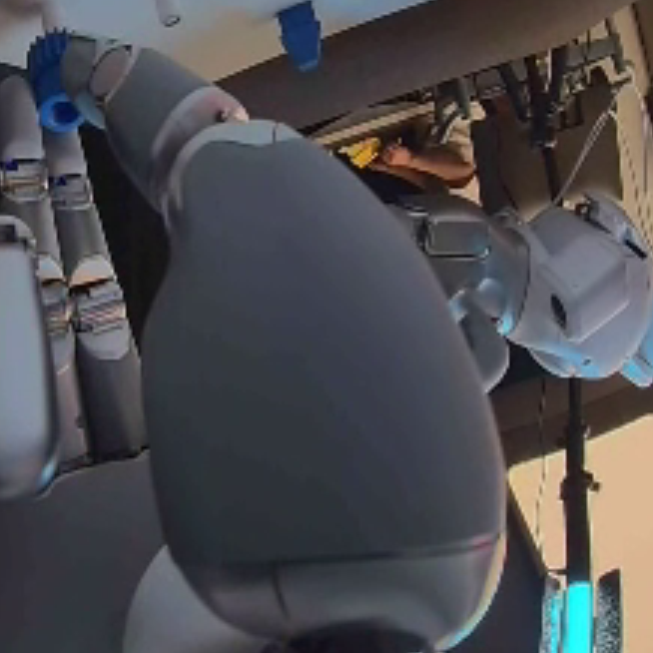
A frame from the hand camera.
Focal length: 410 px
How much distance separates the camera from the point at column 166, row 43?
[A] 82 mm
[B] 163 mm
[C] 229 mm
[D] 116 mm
B
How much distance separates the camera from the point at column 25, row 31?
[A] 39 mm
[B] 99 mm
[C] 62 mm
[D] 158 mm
B
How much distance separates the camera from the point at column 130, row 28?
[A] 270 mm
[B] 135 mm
B
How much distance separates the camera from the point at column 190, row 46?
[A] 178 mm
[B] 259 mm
A
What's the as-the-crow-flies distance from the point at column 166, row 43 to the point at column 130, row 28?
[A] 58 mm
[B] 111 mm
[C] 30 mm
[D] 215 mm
C
